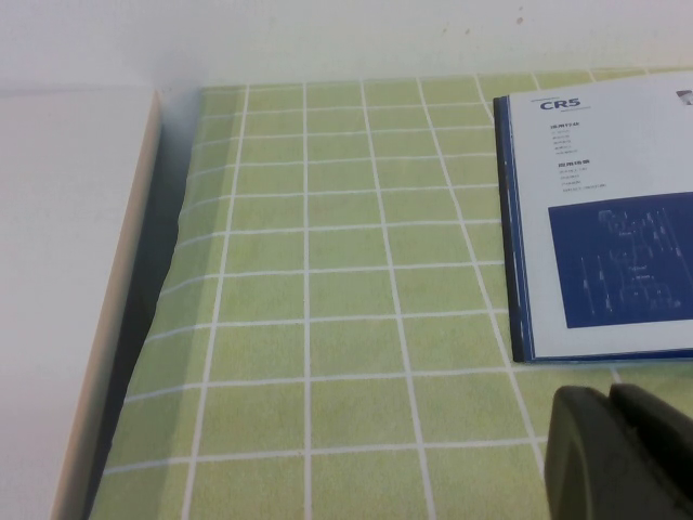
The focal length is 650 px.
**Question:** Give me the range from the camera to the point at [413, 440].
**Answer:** It's 324 mm away.

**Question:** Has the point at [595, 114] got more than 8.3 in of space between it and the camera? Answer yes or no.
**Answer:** yes

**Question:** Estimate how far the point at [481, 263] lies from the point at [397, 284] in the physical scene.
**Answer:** I'd say 56 mm.

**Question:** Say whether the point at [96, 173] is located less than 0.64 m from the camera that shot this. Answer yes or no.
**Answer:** yes

